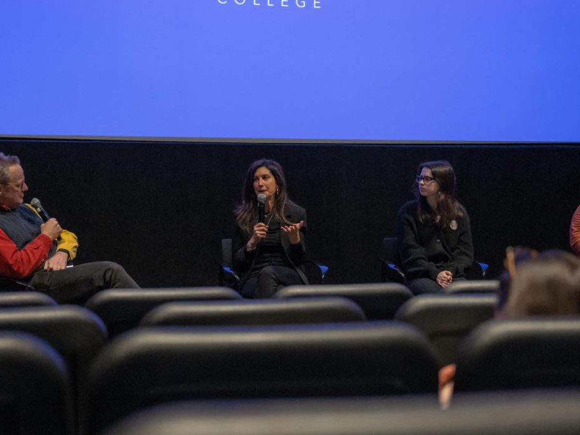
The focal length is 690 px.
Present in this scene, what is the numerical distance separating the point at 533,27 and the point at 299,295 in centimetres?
438

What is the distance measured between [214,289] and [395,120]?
3765 millimetres

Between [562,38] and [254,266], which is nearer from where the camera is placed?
[254,266]

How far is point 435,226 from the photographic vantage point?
447cm

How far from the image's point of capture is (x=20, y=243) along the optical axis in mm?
3800

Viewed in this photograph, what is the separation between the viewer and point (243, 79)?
5.12 m

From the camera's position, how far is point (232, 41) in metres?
5.09

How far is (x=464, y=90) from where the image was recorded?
5398 mm

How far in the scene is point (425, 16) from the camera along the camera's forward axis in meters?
5.32

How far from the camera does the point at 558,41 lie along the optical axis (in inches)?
217

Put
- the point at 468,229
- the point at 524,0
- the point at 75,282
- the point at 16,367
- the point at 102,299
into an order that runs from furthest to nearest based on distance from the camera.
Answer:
the point at 524,0 > the point at 468,229 > the point at 75,282 > the point at 102,299 > the point at 16,367

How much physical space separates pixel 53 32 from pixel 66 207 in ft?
4.01

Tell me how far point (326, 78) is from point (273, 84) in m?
0.41

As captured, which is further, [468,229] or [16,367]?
[468,229]

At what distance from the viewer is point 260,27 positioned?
5119 mm

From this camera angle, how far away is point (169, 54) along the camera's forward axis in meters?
5.01

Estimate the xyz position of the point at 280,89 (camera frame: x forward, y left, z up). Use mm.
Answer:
(5169, 68, 955)

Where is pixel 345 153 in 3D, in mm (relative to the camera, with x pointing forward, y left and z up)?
(5308, -425, 493)

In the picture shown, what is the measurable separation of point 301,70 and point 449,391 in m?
4.43

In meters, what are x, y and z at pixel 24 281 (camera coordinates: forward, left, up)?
(3.72, 1.41, -0.34)

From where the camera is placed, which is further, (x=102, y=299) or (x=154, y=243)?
(x=154, y=243)

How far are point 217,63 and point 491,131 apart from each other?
2.21 metres

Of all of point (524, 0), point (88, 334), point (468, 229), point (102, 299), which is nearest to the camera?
point (88, 334)
